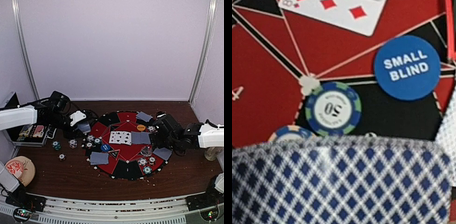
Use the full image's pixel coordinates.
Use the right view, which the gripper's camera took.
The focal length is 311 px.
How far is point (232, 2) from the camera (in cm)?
27.0
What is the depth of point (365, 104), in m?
0.22
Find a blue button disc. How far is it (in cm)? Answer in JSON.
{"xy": [407, 67], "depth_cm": 21.8}
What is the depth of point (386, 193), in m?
0.06
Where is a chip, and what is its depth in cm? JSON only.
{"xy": [333, 108], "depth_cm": 22.0}
